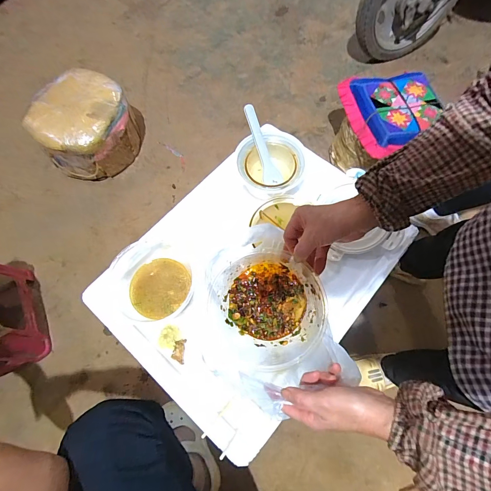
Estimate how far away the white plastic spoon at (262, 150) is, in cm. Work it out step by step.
Opposite edges: (251, 104), (273, 185)
Physical span across the line of sight ≈ 19.5 cm
Span in the image = √((273 - 251)² + (185 - 104)²) = 84 px
Focal length ≈ 300 px
Distance from the camera = focal length · physical span / span in the image = 300 · 19.5 / 84 = 69.6 cm
